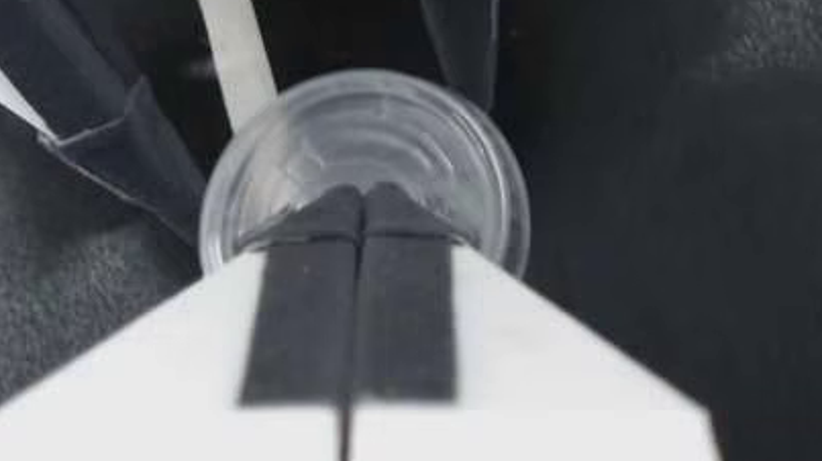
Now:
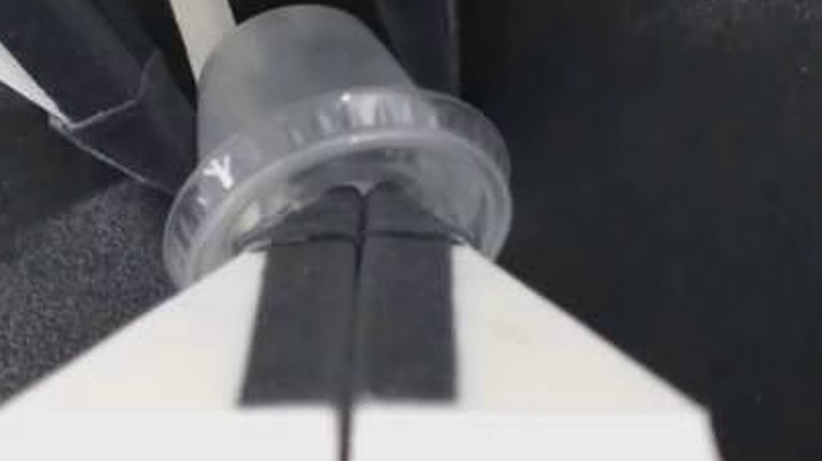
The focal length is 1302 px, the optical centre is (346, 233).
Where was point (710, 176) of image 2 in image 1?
[738, 307]
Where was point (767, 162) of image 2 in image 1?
[792, 297]
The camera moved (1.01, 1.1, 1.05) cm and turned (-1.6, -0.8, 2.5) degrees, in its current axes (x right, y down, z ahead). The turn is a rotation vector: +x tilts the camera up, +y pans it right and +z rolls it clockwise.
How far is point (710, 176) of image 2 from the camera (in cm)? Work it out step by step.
In image 1: (738, 307)
Lens distortion: small
Without the rotation = (738, 307) rotated by (1.6, 0.8, -2.5) degrees = (760, 253)
Shift in y = 253 - 176 = 77 px
Pixels from centre = 253 - 233 = 20 px
Depth = (focal length · move down - pixels from centre · move ahead) / shift = (1302 · 1.1 - 20 · 1.05) / 77 = (1432.2 - 21) / 77 = 1411.2 / 77 = 18.3 cm
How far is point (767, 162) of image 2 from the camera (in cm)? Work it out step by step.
In image 1: (792, 297)
Lens distortion: small
Without the rotation = (792, 297) rotated by (1.6, 0.8, -2.5) degrees = (814, 241)
Shift in y = 241 - 162 = 79 px
Pixels from centre = 241 - 233 = 8 px
Depth = (focal length · move down - pixels from centre · move ahead) / shift = (1302 · 1.1 - 8 · 1.05) / 79 = (1432.2 - 8.4) / 79 = 1423.8 / 79 = 18.0 cm
